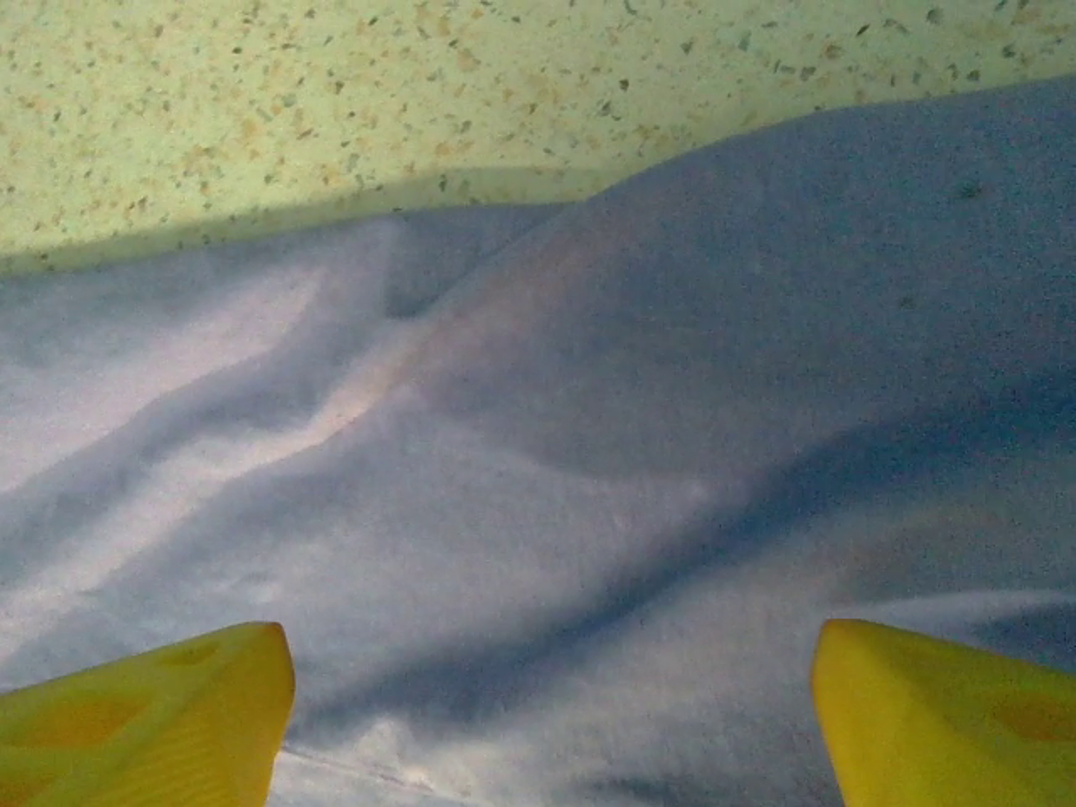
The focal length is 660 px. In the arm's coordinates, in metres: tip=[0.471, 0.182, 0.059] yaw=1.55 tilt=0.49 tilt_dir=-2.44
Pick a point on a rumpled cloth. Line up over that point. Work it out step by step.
Rumpled cloth: pixel (639, 437)
Where the gripper would land: (621, 560)
Error right in the picture: about 0.004 m
Error up in the picture: about 0.025 m
Picture right, in the arm's axes = (cos(yaw), sin(yaw)) = (cos(1.55), sin(1.55)) = (0.021, 1.000)
Picture up, in the arm's axes = (-sin(yaw), cos(yaw)) = (-1.000, 0.021)
Move = error right * picture right + error up * picture up = 0.004 * (0.021, 1.000) + 0.025 * (-1.000, 0.021) = (-0.025, 0.005) m
New position = tip + move = (0.471, 0.182) + (-0.025, 0.005) = (0.446, 0.187) m
Distance to move = sqrt((-0.025)^2 + 0.005^2) = 0.025 m
Lined up before the move (within 0.02 m)? 0.025 >= 0.02, so no
